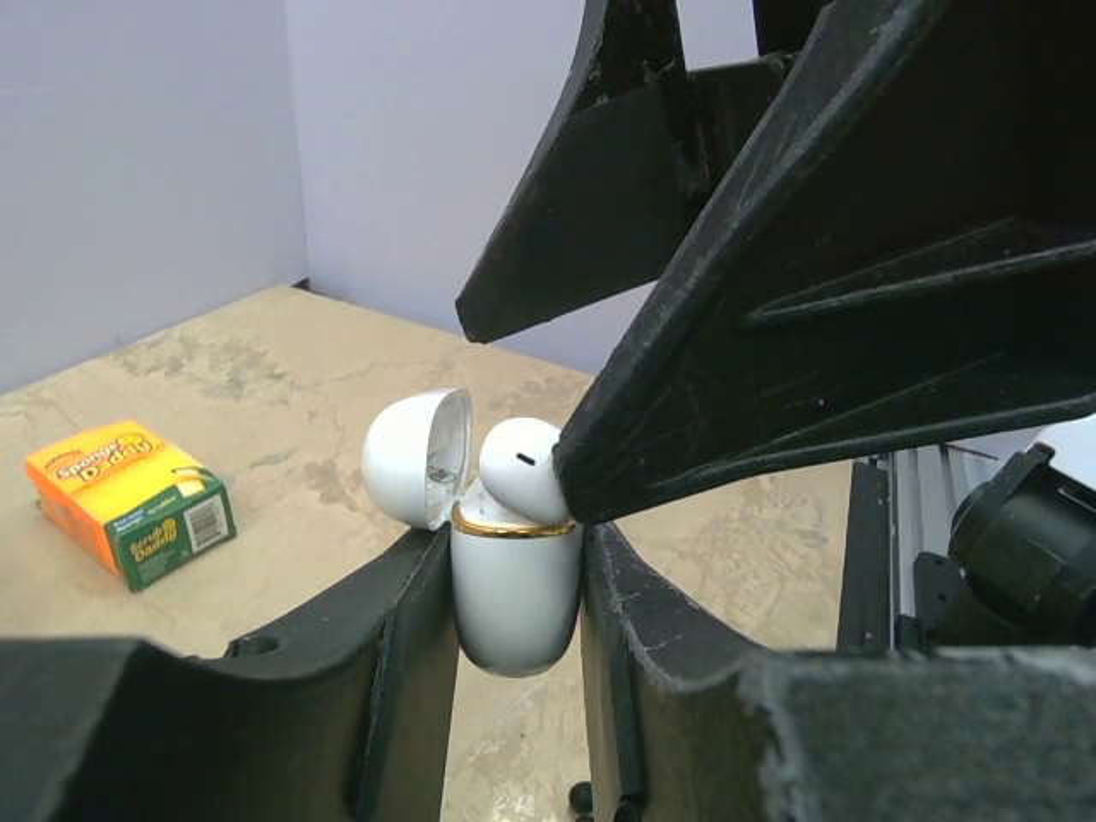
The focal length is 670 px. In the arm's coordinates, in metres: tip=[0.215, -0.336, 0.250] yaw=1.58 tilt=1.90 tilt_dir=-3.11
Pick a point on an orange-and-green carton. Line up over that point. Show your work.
Orange-and-green carton: at (129, 502)
Going straight down, the gripper lands: below the picture
Gap right in the picture ≈ -0.244 m
Gap up in the picture ≈ 0.218 m
Picture right, in the arm's axes = (cos(yaw), sin(yaw)) = (cos(1.58), sin(1.58)) = (-0.009, 1.000)
Picture up, in the arm's axes = (-sin(yaw), cos(yaw)) = (-1.000, -0.009)
Move = gap right × picture right + gap up × picture up = -0.244 × (-0.009, 1.000) + 0.218 × (-1.000, -0.009) = (-0.216, -0.246) m
New position = tip + move = (0.215, -0.336) + (-0.216, -0.246) = (-0.001, -0.582) m
Distance to move = √((-0.216)² + (-0.246)²) = 0.327 m
Lined up before moving (within 0.02 m)? 0.327 ≥ 0.02, so no
